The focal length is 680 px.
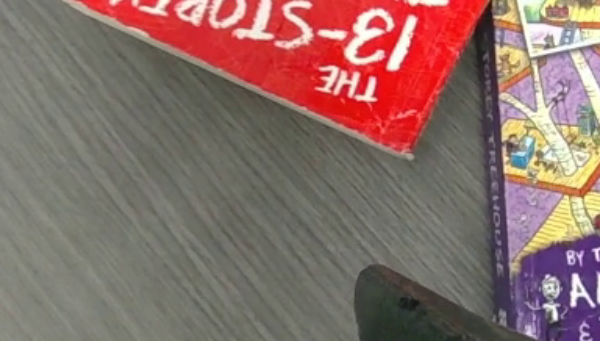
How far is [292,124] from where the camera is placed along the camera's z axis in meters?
0.245

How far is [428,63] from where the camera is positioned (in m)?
0.216

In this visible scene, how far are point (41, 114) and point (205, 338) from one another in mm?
102

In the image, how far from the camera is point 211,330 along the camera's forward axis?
23.8 cm

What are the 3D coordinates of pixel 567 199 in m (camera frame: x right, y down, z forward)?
(0.079, 0.009, 0.225)

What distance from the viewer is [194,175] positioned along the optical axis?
0.242 meters

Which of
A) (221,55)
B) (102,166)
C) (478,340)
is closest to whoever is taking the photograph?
(478,340)

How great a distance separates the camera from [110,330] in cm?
23.6

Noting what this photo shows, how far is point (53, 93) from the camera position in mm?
241

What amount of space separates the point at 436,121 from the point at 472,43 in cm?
2.9

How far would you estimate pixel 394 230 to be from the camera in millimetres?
244

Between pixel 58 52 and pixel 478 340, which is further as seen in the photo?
pixel 58 52

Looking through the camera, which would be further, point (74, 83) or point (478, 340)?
point (74, 83)

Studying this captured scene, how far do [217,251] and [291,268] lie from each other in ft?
0.087

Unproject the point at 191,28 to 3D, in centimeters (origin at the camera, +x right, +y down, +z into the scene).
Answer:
(-3.6, -4.6, 22.0)

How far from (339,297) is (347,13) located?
0.096m

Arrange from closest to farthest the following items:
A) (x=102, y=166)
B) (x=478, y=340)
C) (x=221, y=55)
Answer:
1. (x=478, y=340)
2. (x=221, y=55)
3. (x=102, y=166)

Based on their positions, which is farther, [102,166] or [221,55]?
[102,166]

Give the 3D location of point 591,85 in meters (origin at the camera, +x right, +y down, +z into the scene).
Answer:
(0.086, -0.025, 0.228)

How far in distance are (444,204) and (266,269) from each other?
65 millimetres

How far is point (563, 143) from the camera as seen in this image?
0.743 ft

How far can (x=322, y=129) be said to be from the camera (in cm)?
24.5

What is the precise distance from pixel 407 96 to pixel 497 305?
0.077m
